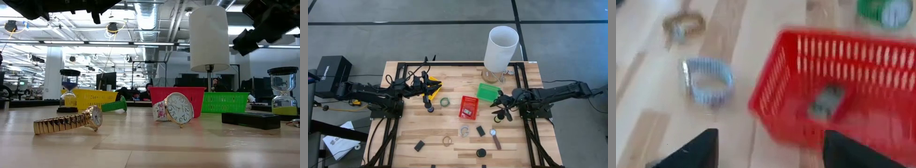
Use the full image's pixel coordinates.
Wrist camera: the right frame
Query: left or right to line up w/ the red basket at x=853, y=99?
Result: Right.
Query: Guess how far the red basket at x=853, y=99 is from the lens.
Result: 0.305 m.
